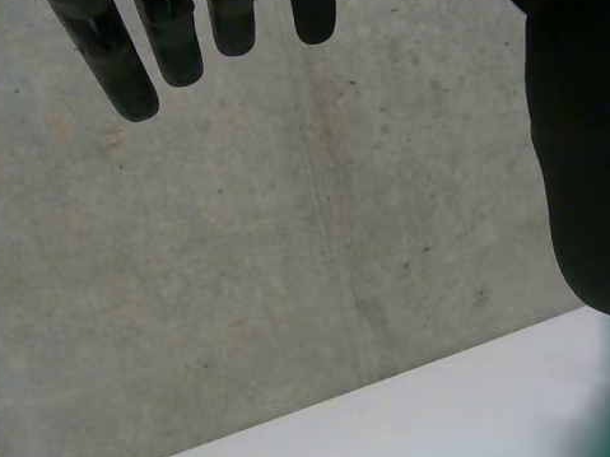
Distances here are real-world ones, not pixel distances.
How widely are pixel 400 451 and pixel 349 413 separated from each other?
12.3cm

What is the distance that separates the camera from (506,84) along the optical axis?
759 mm

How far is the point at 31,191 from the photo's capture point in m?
0.60

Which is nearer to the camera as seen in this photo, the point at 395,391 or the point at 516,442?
the point at 516,442

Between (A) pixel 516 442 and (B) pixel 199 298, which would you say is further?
(B) pixel 199 298

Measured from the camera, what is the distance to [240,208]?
66.7cm

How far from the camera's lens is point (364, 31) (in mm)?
700

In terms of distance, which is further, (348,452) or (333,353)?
(333,353)

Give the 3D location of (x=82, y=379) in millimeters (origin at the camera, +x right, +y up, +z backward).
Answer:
(-274, -187, -628)

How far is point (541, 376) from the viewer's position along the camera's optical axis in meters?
0.61

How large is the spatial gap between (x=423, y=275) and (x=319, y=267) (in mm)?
163

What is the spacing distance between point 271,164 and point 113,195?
0.20 m

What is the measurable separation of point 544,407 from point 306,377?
30.9 centimetres

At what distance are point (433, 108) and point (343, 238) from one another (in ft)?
0.78

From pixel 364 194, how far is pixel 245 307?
0.23 m

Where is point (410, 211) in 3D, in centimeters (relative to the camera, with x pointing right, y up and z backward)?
(15.6, 2.4, -72.9)

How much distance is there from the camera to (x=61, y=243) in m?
0.62

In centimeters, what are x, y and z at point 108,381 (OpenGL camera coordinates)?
(-24.5, -19.2, -63.6)

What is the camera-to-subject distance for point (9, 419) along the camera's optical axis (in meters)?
0.61

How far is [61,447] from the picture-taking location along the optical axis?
62.6 cm

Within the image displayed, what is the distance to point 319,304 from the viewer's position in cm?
70.0
